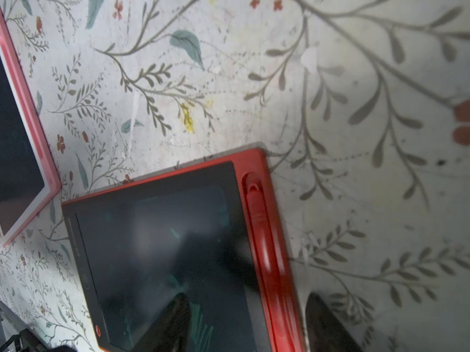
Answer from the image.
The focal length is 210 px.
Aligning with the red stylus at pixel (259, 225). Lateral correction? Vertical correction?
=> Right: 0.4 centimeters / up: 3.0 centimeters.
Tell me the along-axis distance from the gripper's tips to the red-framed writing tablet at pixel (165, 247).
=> 4.0 centimeters.
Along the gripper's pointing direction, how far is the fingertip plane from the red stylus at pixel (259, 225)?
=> 1.6 centimeters.
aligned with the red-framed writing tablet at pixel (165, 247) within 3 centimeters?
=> No.
